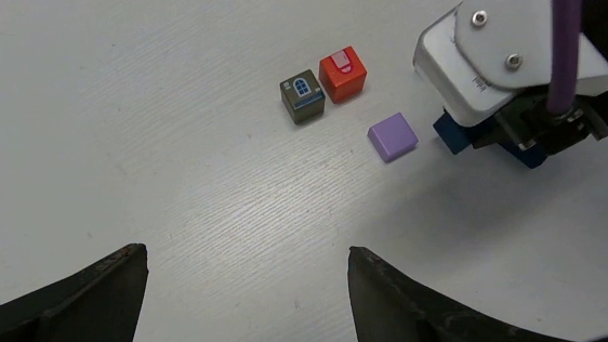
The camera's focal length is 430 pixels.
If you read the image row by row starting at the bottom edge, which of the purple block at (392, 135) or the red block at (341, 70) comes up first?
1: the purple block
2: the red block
1
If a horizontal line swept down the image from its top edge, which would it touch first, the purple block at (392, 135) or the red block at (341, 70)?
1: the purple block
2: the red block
2
